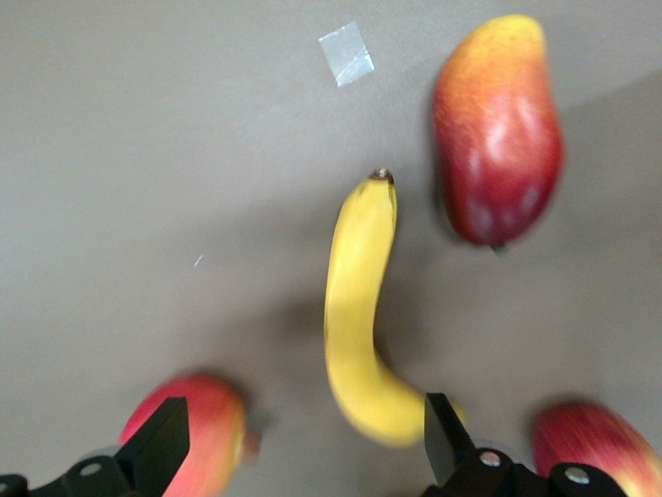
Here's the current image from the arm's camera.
I need the depth offset of the point at x=215, y=324 relative to the point at x=544, y=81, please. I need it in centimeters.

approx. 8.4 centimeters

Depth estimate for the point at x=594, y=195, please. I need it in centimeters.

approx. 25.7 centimeters

Distance of the point at x=397, y=271 relative to the point at x=76, y=353 (centimeters)?

approx. 24.3 centimeters

How far from the camera would you say the point at x=263, y=349 is (centimeters)?

approx. 28.9 centimeters

Can you estimate how far the point at x=263, y=349 is from the point at x=215, y=324 (centimeters)?

approx. 3.8 centimeters

What's the distance from my viewpoint to the point at x=126, y=210 (centimeters)?

approx. 26.5 centimeters

Need depth of the point at x=397, y=271 from the camera. I need it in centimeters.

approx. 27.3 centimeters

